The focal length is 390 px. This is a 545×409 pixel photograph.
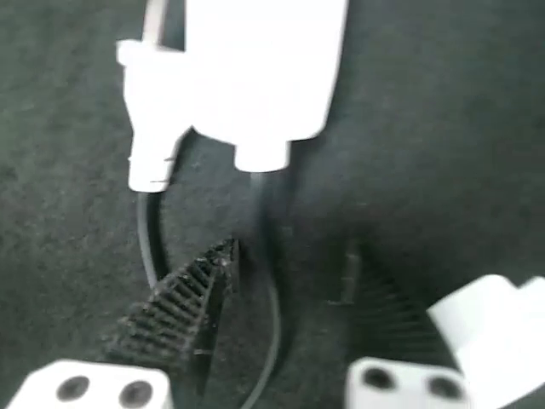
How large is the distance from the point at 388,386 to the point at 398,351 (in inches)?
0.42

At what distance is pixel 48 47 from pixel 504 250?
139 mm

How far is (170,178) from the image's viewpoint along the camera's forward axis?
11.2cm

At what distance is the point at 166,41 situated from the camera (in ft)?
0.33

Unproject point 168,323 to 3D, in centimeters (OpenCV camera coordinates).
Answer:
(-2.4, 3.0, 9.3)

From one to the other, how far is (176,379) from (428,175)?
0.270ft

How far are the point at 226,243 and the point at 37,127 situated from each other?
2.45 inches

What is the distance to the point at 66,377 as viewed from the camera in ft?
0.25

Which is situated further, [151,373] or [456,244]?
[456,244]

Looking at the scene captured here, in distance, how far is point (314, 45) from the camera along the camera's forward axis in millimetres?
81

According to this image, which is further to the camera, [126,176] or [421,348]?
[126,176]

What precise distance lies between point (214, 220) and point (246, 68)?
0.05 m

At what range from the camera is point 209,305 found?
0.332 ft

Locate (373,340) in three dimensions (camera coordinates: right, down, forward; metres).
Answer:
(0.024, 0.032, 0.088)

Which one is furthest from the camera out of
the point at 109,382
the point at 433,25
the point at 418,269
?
the point at 418,269

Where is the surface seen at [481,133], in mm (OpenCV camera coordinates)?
(57, -18, 104)

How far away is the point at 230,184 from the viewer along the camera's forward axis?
0.11m

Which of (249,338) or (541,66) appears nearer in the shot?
(541,66)

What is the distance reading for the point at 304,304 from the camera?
0.12 meters

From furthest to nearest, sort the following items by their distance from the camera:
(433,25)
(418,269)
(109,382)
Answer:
(418,269)
(433,25)
(109,382)

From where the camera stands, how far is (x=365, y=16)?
0.317 ft

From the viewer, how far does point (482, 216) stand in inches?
4.39

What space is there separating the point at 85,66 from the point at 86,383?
7.7 cm
